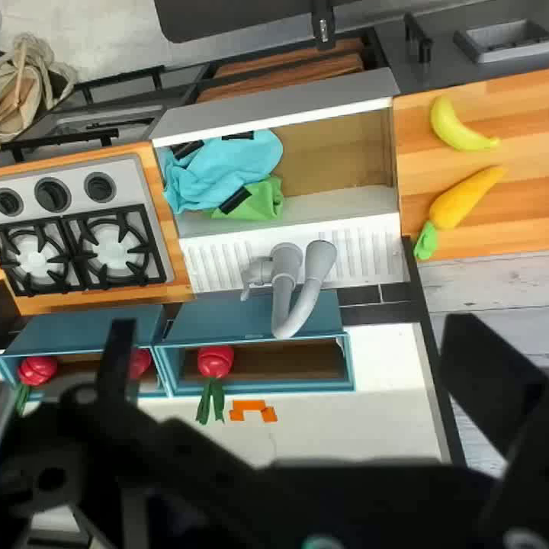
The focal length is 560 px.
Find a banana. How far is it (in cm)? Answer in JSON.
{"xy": [460, 136], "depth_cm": 68.4}
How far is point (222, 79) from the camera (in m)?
1.095
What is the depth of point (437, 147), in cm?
72.5
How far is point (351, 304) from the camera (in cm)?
82.8
